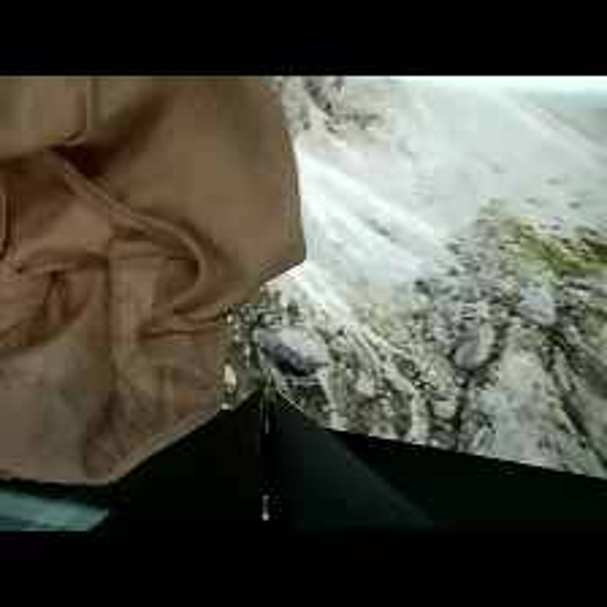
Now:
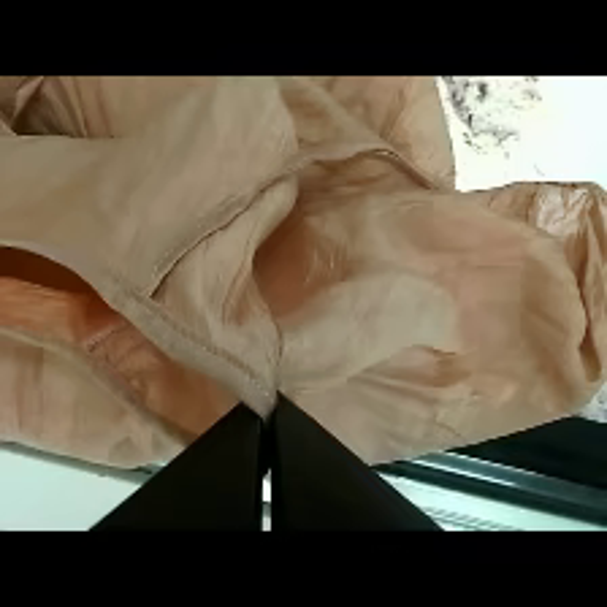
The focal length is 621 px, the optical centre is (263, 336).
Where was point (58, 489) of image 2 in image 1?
out of view
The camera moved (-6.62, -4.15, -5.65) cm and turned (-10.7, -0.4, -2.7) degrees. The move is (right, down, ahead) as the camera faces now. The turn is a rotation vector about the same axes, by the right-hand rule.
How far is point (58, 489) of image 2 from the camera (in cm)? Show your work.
Match in image 1: out of view, so can't triangulate
Depth by eye ≈ 43.3 cm
